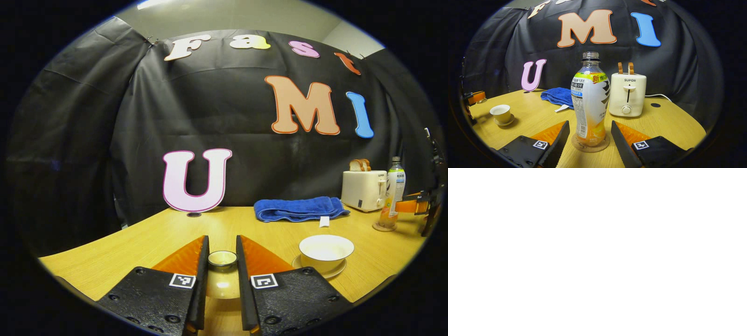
distance from camera to the toaster at (627, 95): 234 mm
depth at point (602, 25): 356 mm
point (569, 102) depth estimate: 342 mm
Distance (point (569, 102), the toaster at (627, 95)): 229 mm
point (621, 118) ↔ the round cork coaster at (588, 149) distance: 155 mm
